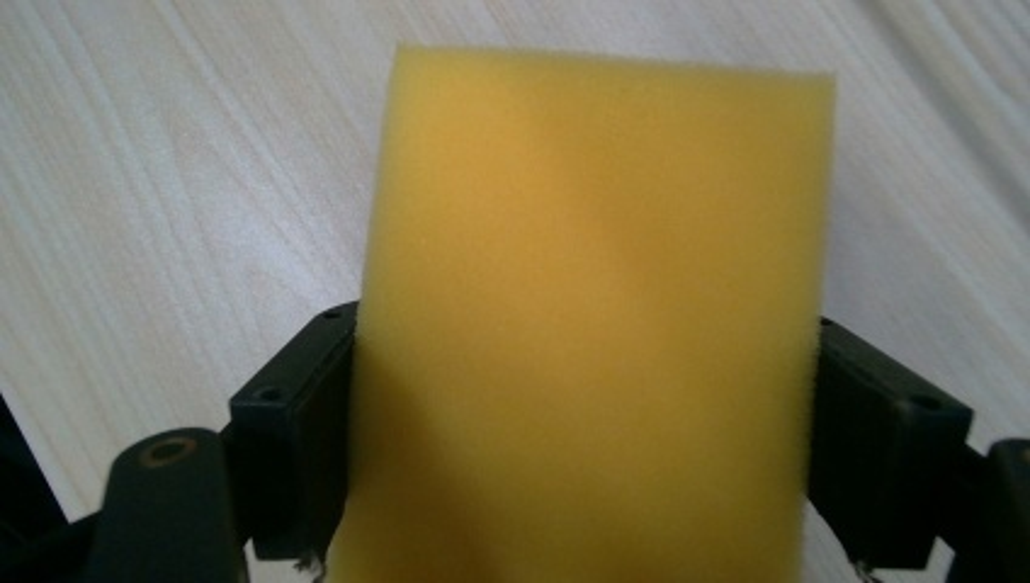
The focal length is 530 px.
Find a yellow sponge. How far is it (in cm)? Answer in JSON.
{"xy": [596, 319], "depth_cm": 7.5}
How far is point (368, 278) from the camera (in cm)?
8.0
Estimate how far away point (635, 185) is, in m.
0.075
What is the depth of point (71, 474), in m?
0.126
